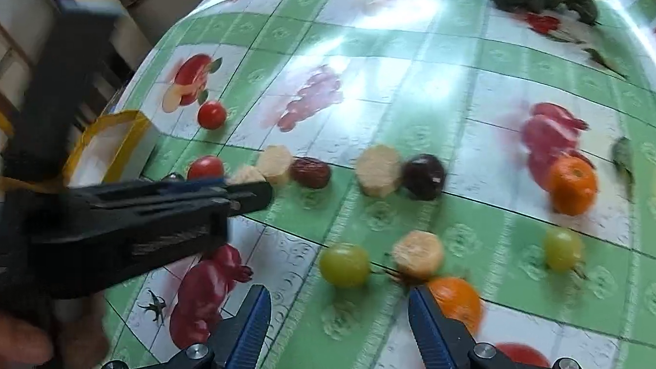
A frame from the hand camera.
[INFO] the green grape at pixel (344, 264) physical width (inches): 1.1
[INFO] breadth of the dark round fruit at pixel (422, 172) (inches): 1.0
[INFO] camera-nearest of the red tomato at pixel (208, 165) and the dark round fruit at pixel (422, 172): dark round fruit
